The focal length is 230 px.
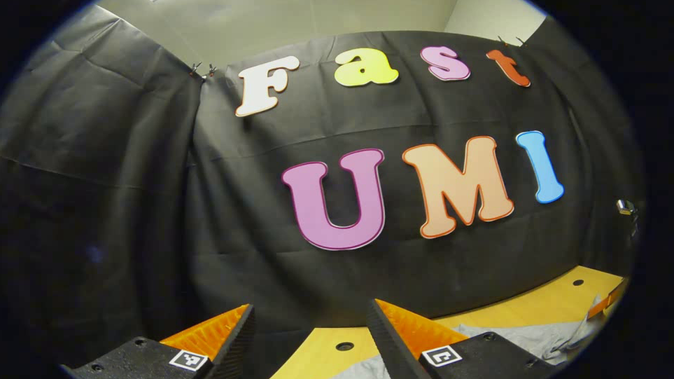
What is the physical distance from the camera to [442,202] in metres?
0.623

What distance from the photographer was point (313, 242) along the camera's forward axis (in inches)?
26.16

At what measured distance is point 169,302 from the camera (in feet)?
1.453

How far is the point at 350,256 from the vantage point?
0.648 m

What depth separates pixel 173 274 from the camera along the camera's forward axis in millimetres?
508

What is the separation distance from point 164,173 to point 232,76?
0.607 metres

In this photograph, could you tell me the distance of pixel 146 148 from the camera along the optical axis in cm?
47.2

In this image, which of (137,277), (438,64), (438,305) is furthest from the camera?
(438,64)

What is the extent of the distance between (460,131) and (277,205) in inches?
26.37

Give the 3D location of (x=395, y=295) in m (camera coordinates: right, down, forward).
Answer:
(0.191, 0.366, 0.609)

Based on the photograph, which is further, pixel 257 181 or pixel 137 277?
pixel 257 181

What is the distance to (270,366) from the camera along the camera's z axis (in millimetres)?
563

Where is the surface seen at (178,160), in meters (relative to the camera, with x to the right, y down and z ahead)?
(-0.549, -0.126, 0.636)

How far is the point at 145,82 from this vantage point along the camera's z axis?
44.5 centimetres

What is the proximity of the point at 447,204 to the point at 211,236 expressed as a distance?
2.594 feet

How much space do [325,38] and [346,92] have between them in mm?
420

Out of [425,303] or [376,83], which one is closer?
[425,303]

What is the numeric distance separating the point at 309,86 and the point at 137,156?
2.125 feet

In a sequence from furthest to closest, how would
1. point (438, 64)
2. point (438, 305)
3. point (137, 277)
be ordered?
point (438, 64) → point (438, 305) → point (137, 277)

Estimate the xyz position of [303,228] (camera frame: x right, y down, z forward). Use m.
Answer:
(-0.102, 0.135, 0.674)

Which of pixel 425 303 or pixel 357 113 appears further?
pixel 357 113

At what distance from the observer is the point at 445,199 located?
0.623 metres

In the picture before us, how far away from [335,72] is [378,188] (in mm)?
530
